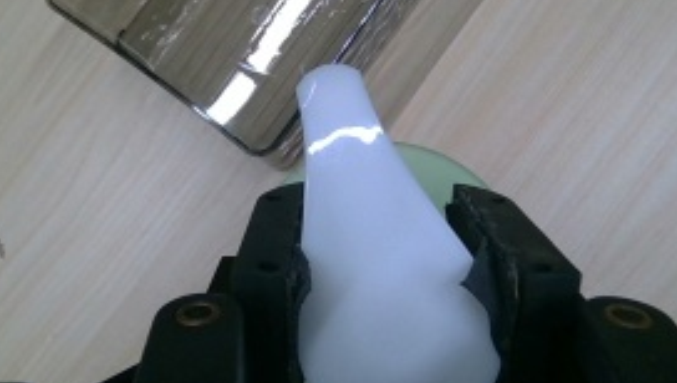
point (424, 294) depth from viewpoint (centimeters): 8.7
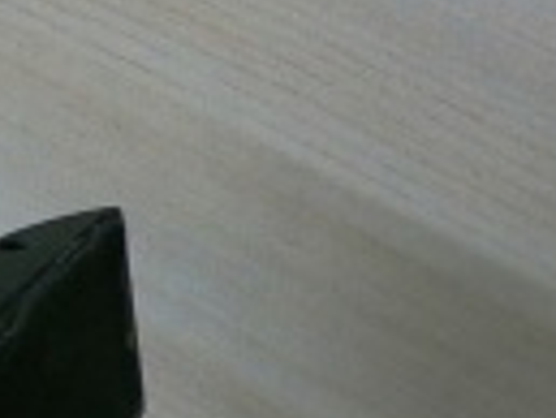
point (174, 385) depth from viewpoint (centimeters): 13.8
